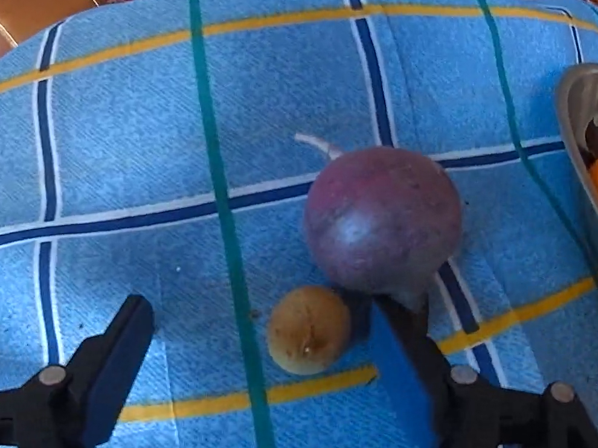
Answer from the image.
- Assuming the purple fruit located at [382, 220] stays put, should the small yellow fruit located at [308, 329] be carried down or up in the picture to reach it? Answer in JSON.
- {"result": "up"}
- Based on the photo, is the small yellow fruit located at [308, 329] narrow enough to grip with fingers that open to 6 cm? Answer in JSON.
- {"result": true}
